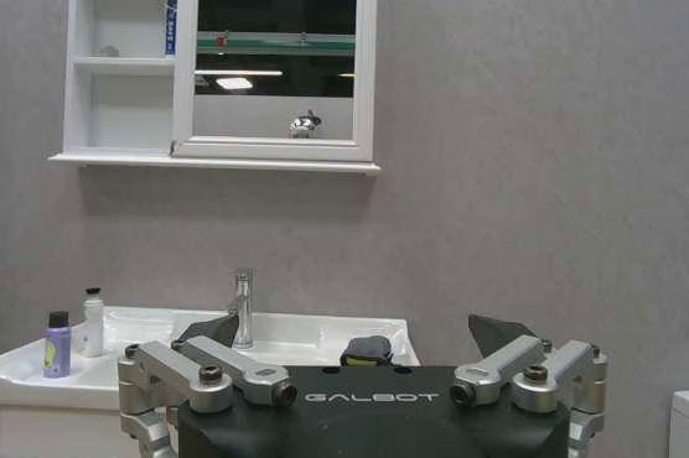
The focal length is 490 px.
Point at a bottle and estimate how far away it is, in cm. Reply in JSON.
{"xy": [93, 305], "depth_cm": 103.7}
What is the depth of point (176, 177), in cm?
125.4
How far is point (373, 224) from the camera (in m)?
1.231
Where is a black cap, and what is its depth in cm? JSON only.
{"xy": [57, 319], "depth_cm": 90.3}
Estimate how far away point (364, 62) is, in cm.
113.5
